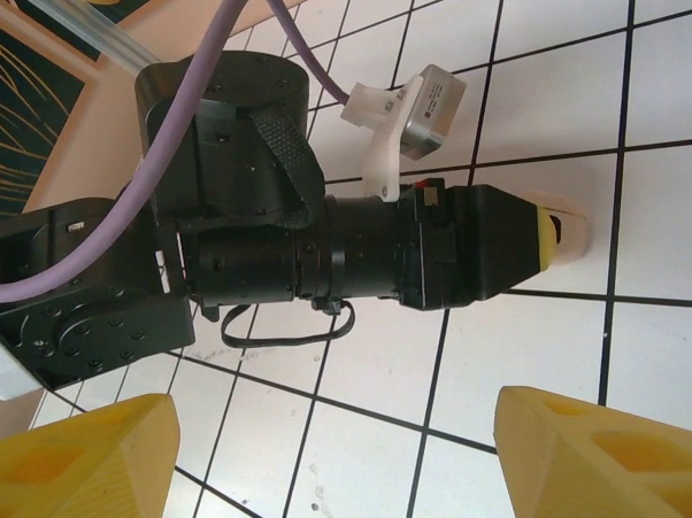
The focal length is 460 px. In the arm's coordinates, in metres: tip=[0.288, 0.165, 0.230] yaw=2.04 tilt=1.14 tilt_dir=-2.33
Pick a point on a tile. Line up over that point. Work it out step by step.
Tile: at (376, 451)
Spot straight below the gripper: (576, 483)
Offset right in the picture ≈ -0.122 m
Offset up in the picture ≈ 0.027 m
Picture right, in the arm's axes = (cos(yaw), sin(yaw)) = (cos(2.04), sin(2.04)) = (-0.452, 0.892)
Picture up, in the arm's axes = (-sin(yaw), cos(yaw)) = (-0.892, -0.452)
Move = offset right × picture right + offset up × picture up = -0.122 × (-0.452, 0.892) + 0.027 × (-0.892, -0.452) = (0.031, -0.121) m
Goal = tip + move = (0.288, 0.165) + (0.031, -0.121) = (0.319, 0.044) m
Length of the move = √(0.031² + (-0.121)²) = 0.125 m
Lined up already (within 0.02 m)? 0.125 ≥ 0.02, so no
